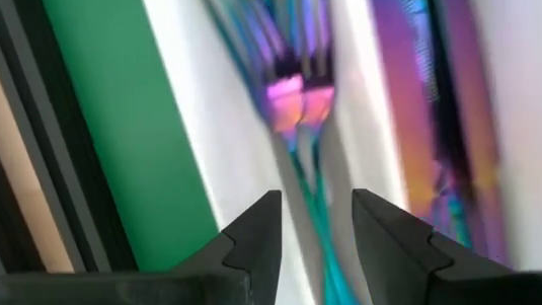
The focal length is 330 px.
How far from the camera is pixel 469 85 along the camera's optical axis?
123 millimetres

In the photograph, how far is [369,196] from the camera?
0.321 ft

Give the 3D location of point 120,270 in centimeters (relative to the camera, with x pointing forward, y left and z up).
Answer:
(18.3, 8.2, -6.4)

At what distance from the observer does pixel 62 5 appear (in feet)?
0.548

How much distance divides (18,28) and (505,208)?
0.779 ft

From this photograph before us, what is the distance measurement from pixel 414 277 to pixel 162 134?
14.3 cm

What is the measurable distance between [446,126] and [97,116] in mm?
168

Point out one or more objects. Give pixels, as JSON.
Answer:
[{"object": "fork", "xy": [291, 97]}]

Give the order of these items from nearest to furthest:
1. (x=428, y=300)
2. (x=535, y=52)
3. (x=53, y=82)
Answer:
(x=428, y=300) → (x=535, y=52) → (x=53, y=82)

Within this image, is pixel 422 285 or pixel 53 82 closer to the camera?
pixel 422 285

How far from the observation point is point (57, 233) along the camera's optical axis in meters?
0.190

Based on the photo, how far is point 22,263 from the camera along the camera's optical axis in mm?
191

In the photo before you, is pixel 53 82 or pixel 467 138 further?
pixel 53 82

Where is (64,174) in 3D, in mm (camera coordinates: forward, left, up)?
(174, 106, -11)

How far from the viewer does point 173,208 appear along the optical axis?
0.181 m

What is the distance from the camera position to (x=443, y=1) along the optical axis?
116mm

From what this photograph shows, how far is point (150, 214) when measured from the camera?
0.601 feet

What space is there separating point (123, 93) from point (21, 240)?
0.338ft
